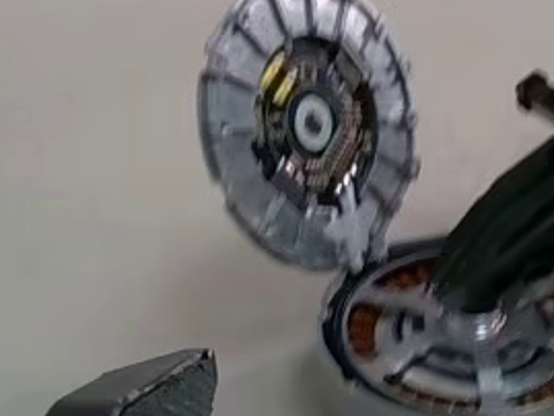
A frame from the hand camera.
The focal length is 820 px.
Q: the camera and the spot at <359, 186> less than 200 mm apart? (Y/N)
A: N
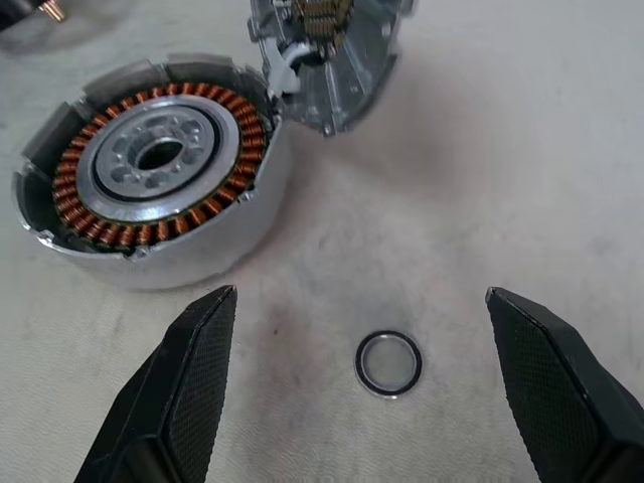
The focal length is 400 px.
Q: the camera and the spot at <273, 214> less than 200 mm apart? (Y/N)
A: Y
